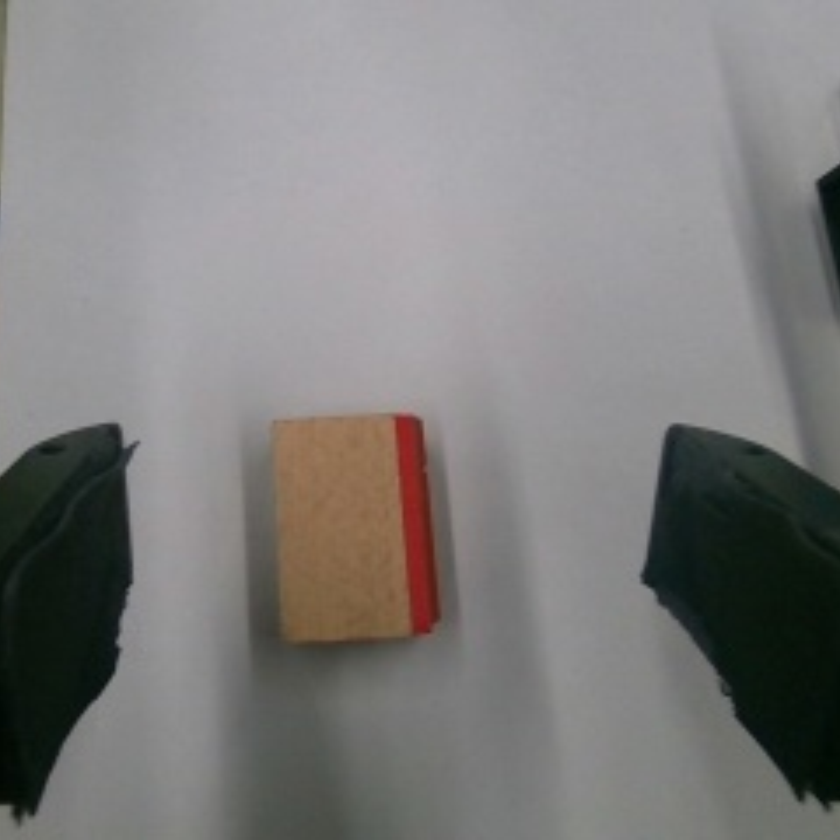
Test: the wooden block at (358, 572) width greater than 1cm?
yes
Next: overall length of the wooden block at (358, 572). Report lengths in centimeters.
roughly 3.5cm
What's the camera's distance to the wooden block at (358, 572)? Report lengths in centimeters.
roughly 12.2cm
